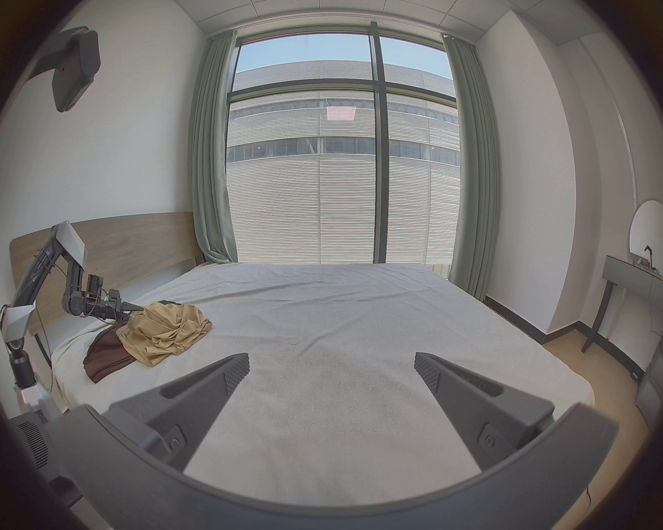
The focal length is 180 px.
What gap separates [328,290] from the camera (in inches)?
36.76

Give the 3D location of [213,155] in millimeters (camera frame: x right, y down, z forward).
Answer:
(-986, -909, 1174)

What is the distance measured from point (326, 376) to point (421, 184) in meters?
1.599

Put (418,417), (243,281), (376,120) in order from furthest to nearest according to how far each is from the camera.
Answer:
(376,120) → (243,281) → (418,417)

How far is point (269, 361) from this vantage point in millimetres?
450

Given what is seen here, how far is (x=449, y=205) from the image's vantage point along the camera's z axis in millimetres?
1411

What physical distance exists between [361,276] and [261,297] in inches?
24.57

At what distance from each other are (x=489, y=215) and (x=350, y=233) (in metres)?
1.317

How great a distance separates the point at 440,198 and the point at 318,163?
1.140m

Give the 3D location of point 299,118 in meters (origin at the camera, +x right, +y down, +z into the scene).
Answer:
(-0.283, -1.303, 1.306)

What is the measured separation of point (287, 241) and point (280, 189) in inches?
17.90

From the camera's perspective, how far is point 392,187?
139.5 cm

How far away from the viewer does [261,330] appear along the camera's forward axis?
0.586 m

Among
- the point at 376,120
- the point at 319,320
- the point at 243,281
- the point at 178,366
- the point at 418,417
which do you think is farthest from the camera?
the point at 376,120

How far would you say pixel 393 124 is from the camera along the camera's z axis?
1264 millimetres

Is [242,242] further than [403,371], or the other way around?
[242,242]

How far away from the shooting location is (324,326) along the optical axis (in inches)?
24.33

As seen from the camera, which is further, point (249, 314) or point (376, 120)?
point (376, 120)

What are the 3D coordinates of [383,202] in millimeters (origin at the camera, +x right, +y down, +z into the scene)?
(428, -512, 1387)

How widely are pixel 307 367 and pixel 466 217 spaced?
1.653 metres

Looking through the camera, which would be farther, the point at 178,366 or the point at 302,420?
the point at 178,366

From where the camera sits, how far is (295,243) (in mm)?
1580

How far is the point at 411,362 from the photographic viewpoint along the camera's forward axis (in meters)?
0.426
